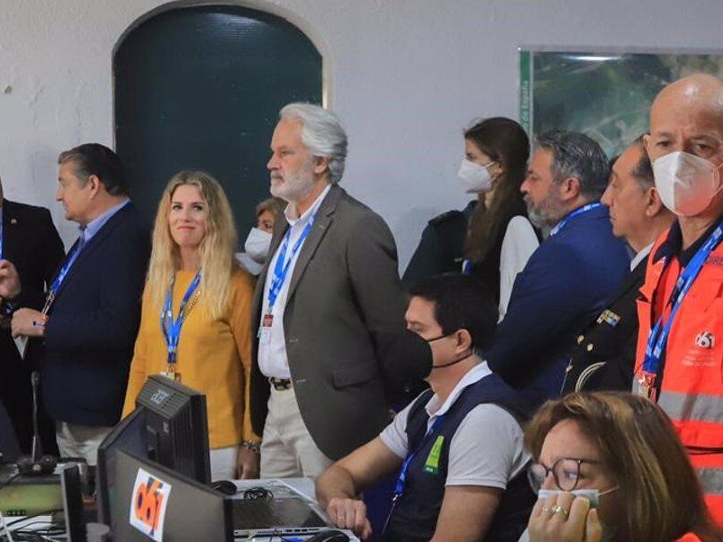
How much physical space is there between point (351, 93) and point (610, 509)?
4402mm

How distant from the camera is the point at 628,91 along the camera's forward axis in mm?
6399

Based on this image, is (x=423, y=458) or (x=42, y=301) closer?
(x=423, y=458)

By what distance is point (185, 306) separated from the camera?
469 cm

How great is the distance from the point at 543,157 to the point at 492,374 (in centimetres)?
133

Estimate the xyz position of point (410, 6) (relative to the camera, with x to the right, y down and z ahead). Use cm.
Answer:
(21, -113, 630)

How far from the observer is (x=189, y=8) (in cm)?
630

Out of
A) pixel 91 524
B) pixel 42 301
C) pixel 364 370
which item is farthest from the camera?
pixel 42 301

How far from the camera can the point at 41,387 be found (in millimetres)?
5097

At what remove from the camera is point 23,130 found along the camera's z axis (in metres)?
6.10

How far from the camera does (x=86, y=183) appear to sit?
5.14 m

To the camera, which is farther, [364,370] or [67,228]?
[67,228]

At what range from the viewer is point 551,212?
15.4ft

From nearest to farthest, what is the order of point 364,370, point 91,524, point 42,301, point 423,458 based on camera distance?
1. point 91,524
2. point 423,458
3. point 364,370
4. point 42,301

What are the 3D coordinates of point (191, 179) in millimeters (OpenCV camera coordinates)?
(-552, -295, 4717)

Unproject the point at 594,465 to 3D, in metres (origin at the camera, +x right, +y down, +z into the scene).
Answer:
(0.33, 0.28, 2.06)

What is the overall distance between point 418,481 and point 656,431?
1.50m

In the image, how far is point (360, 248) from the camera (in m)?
4.40

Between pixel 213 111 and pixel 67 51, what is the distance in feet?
2.23

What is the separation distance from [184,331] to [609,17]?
8.91 feet

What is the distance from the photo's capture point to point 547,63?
6.37 metres

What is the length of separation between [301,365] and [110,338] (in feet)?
2.65

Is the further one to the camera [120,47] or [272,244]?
[120,47]
